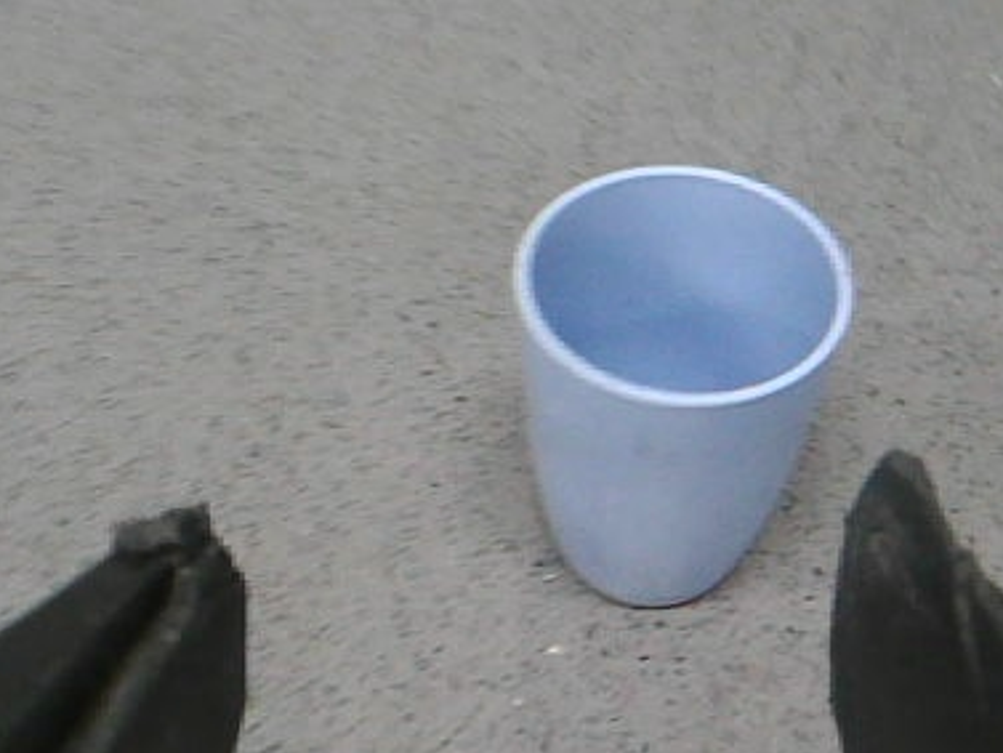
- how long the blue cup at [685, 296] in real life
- ~114 mm
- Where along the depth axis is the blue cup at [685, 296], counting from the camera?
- ~357 mm
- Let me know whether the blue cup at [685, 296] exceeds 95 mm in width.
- no
